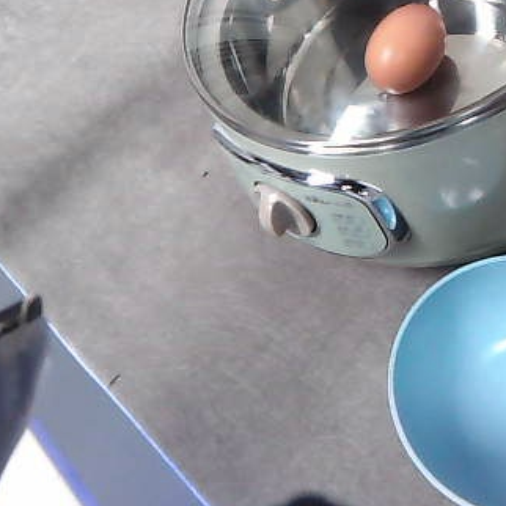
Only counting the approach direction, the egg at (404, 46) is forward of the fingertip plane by 29 cm.
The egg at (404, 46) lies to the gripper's right.
